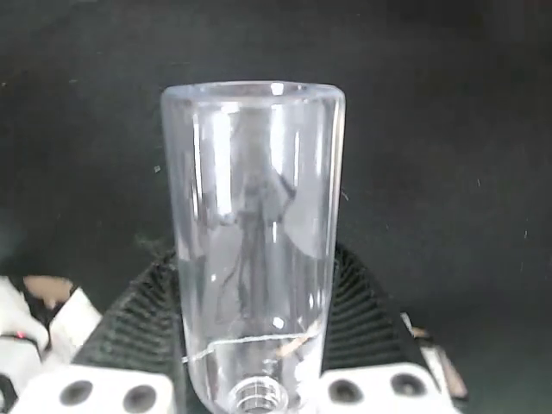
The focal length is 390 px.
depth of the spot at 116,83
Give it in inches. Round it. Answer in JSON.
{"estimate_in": 8}
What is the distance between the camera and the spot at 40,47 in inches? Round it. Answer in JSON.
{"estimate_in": 7}
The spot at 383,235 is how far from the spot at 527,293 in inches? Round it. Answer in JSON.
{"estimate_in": 4}
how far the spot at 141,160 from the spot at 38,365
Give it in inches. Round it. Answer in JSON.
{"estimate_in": 5}
